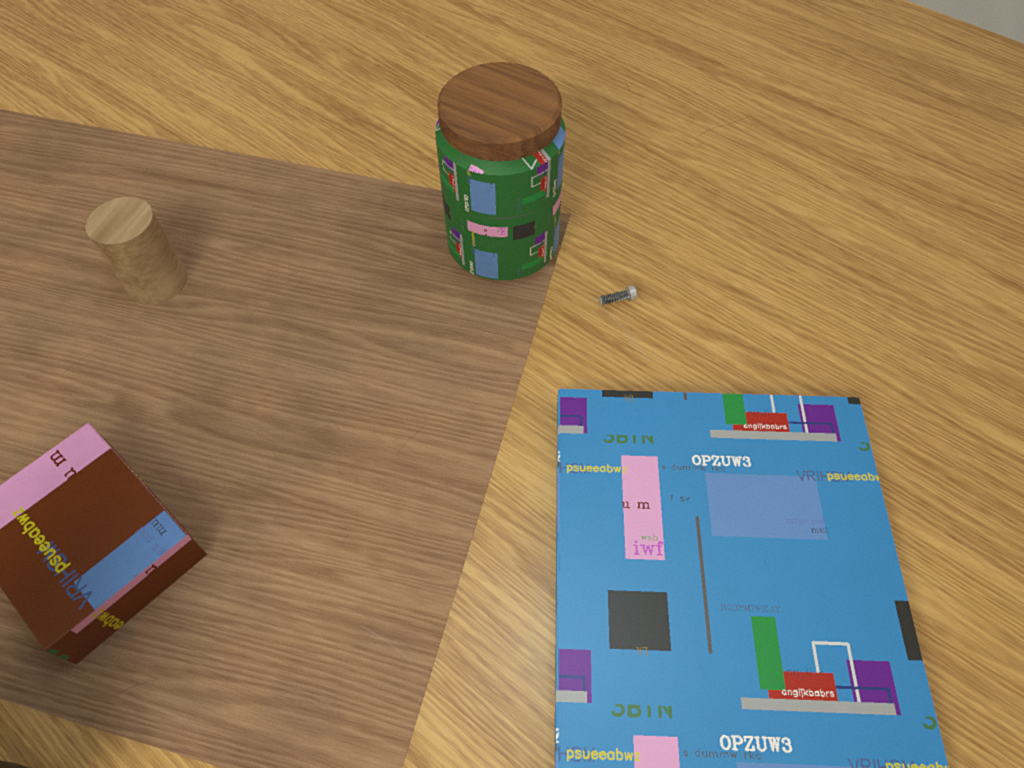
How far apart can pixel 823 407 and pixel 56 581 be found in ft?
1.26

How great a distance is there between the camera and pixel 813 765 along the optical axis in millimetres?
311

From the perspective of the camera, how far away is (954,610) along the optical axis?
360 millimetres

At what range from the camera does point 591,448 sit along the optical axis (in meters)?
0.39

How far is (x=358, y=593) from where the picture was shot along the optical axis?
365mm

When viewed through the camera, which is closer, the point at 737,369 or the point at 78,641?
the point at 78,641

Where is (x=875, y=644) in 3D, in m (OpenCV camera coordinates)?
(0.163, 0.117, 0.337)

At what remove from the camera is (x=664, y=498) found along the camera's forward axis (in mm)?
375

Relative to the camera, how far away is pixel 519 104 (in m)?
0.39

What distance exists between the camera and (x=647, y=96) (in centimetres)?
56.5

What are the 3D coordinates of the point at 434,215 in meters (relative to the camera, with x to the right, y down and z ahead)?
(-0.051, -0.112, 0.500)

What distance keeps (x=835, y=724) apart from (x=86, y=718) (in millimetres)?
328

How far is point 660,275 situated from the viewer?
47.2 centimetres

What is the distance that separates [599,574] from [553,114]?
231 mm

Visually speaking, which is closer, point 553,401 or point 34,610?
point 34,610

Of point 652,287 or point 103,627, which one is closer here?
point 103,627

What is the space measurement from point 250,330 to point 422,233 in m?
0.12
